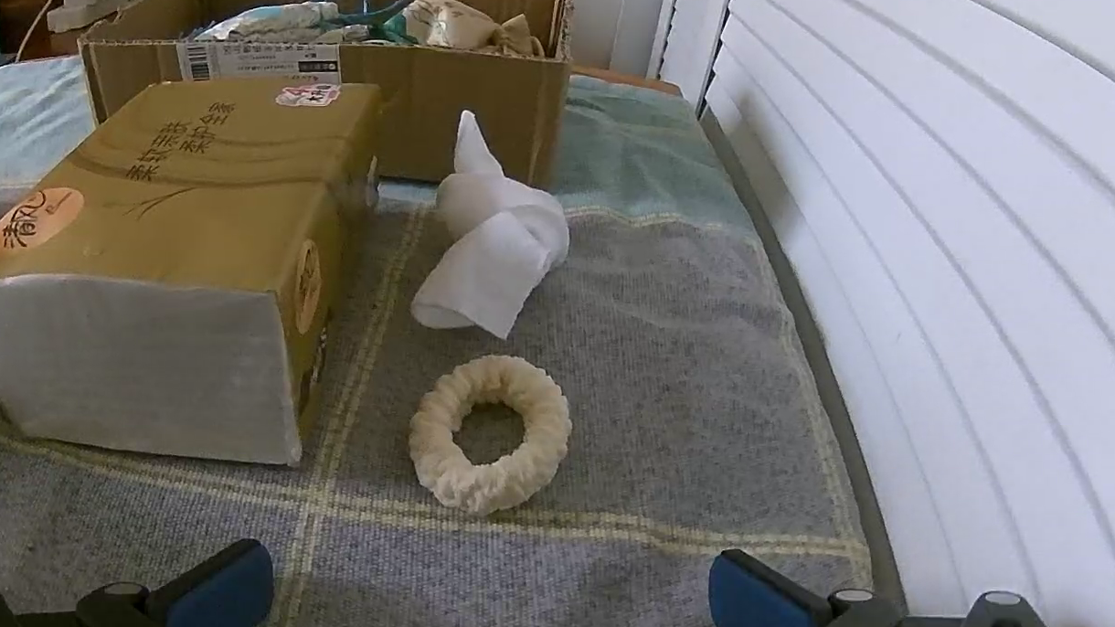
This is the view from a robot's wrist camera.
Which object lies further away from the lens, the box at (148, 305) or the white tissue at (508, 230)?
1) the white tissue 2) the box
1
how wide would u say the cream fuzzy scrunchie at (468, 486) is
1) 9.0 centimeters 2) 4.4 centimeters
2
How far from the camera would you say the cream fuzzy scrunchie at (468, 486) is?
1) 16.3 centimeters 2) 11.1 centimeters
1
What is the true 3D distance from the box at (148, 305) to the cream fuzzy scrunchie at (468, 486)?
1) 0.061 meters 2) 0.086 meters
2
